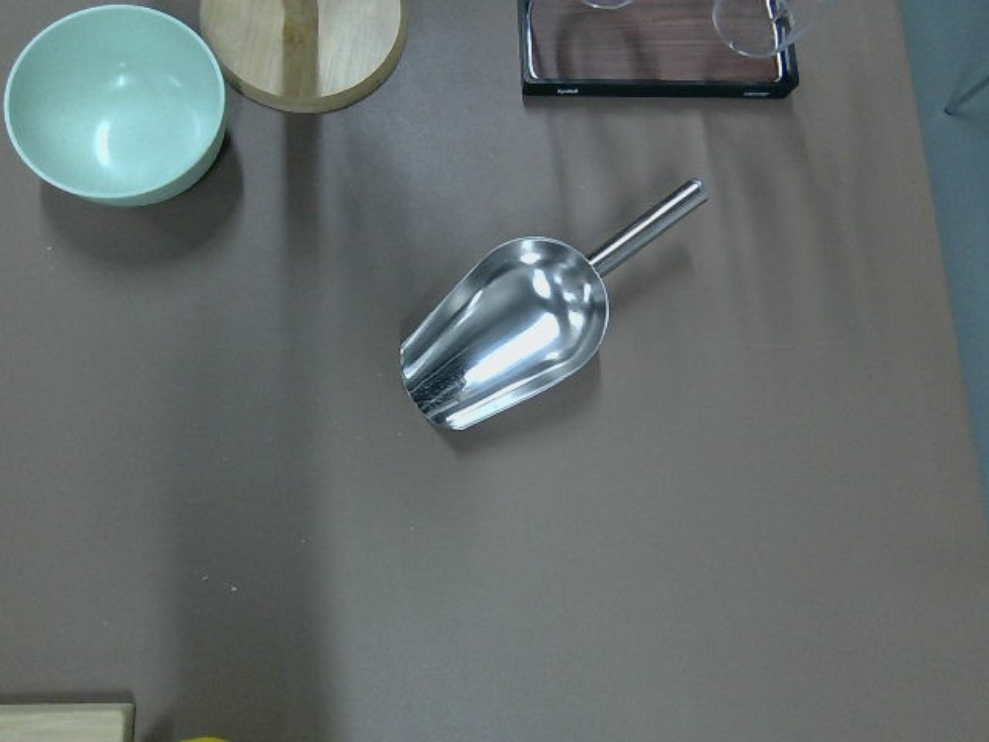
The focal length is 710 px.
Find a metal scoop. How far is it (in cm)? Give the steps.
Location: (523, 320)
Edges: (507, 242), (601, 336)
Span in the image = √((601 - 507)² + (336 - 242)²) = 133 px
Physical span ≈ 8.9 cm
Distance from the camera = focal length × physical span / span in the image = 710 × 8.9 / 133 = 47.5 cm
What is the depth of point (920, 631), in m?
0.489
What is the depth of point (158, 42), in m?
0.482
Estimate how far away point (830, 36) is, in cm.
57.3
